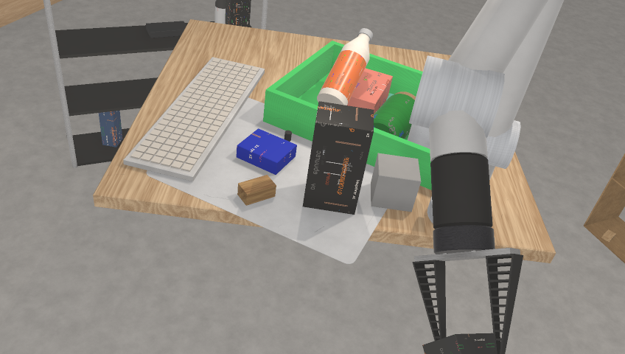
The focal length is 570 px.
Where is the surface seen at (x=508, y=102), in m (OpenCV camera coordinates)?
(0.283, -0.108, 0.821)

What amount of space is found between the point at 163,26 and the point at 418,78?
1.444 m

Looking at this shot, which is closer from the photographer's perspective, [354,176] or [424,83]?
[424,83]

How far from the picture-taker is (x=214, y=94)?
120.0 centimetres

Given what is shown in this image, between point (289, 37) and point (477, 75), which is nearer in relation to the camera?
point (477, 75)

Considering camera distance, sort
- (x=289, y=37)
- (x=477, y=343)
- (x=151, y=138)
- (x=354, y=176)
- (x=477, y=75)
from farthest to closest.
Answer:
(x=289, y=37), (x=151, y=138), (x=354, y=176), (x=477, y=75), (x=477, y=343)

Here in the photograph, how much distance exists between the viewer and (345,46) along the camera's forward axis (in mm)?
1166

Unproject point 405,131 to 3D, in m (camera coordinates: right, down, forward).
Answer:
(0.183, -0.089, 1.112)

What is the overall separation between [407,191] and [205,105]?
463mm

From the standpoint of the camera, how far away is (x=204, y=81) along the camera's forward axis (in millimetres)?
1243

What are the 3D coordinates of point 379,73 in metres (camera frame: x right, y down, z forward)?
(0.151, -0.231, 1.267)

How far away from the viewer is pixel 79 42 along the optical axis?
2.220 metres

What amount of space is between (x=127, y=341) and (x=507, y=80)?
4.847 feet

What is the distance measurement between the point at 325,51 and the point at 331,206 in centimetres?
46.9

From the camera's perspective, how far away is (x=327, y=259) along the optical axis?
219.4 cm

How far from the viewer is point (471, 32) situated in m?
0.628

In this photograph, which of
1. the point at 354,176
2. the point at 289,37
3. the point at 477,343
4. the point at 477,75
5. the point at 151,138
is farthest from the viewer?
the point at 289,37

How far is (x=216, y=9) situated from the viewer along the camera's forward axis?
2.416 m

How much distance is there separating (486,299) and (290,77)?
4.464 feet

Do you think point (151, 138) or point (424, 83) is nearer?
point (424, 83)

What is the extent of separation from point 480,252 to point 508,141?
13.67 inches

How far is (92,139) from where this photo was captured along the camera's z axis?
2.578 metres

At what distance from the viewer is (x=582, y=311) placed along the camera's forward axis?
7.041 ft
